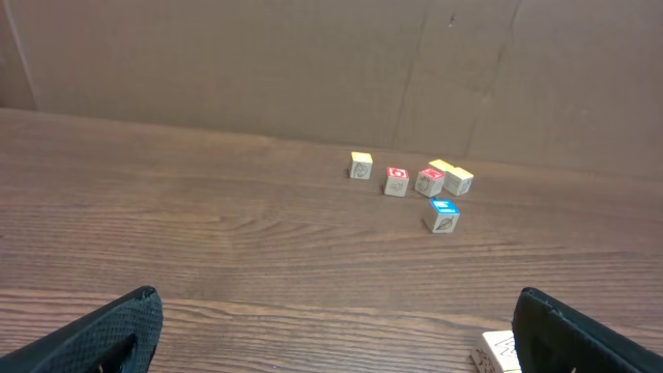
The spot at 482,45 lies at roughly 54.8 cm from the camera.
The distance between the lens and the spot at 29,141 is 48.0 cm.
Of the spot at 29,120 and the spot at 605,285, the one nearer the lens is the spot at 605,285.
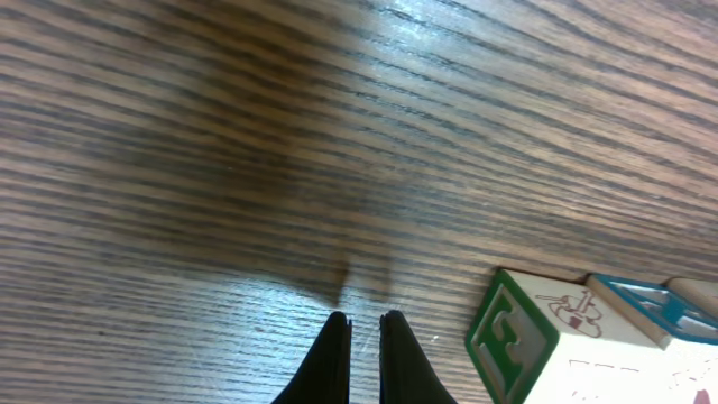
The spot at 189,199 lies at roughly 8.8 cm from the camera.
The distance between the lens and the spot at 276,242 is 9.5 cm.
